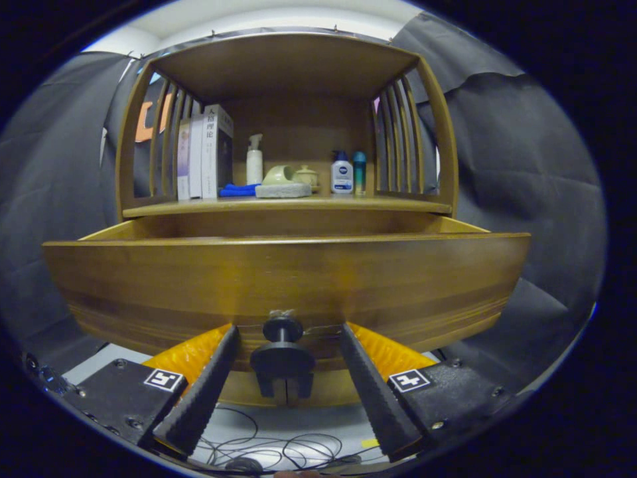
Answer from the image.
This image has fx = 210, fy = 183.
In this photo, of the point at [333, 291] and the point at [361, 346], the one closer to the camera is the point at [361, 346].
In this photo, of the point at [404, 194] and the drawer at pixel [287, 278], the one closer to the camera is the drawer at pixel [287, 278].
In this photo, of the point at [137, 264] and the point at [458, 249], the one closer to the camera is the point at [137, 264].
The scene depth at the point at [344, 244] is 0.128m.
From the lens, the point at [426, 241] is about 0.136m away.
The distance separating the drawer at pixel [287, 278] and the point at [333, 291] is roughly 0.032m.
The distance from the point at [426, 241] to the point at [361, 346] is 0.089m.
